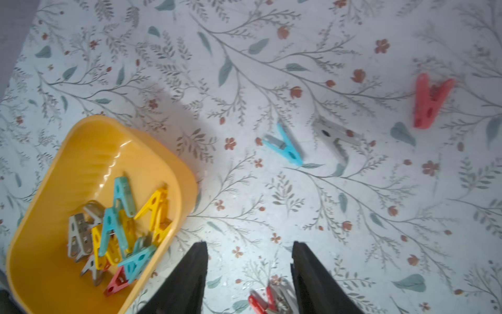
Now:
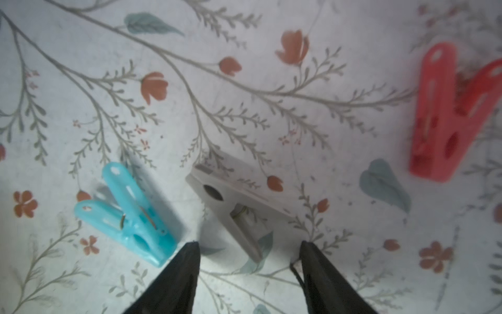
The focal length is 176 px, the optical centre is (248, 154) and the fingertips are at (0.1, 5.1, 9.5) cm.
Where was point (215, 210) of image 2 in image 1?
[325, 141]
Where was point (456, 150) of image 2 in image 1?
[432, 114]
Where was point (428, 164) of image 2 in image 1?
[421, 121]
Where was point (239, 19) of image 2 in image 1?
[334, 65]
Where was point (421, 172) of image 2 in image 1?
[418, 125]
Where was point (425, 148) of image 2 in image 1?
[419, 115]
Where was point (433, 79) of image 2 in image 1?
[421, 87]
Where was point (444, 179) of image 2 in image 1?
[428, 126]
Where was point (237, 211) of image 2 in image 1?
[337, 141]
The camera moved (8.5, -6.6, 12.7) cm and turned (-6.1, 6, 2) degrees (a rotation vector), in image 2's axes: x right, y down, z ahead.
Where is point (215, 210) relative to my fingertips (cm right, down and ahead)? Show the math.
In image 1: (325, 141)
Lens distortion: small, but non-square pixels can throw off triangulation
Depth ≈ 8.6 cm
Right of the camera ≈ -1.7 cm
Down from the camera ≈ 2.6 cm
From the fingertips = (right, down, depth) − fingertips = (-1.7, 2.6, 8.6) − (0.1, 5.1, 9.5) = (-1.8, -2.5, -0.9) cm
Would closing now pinch that exact spot? no
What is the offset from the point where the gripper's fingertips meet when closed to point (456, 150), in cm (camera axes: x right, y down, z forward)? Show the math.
In image 1: (432, 114)
Lens distortion: small, but non-square pixels can throw off triangulation
Depth ≈ 7.7 cm
Right of the camera = (x − centre x) × depth / focal length = (456 − 248) × 7.7 / 176 = 9.1 cm
Down from the camera = (y − centre y) × depth / focal length = (150 − 154) × 7.7 / 176 = -0.2 cm
From the fingertips = (right, down, depth) − fingertips = (9.1, -0.2, 7.7) − (0.1, 5.1, 9.5) = (9.0, -5.3, -1.8) cm
Would closing now pinch that exact spot? no
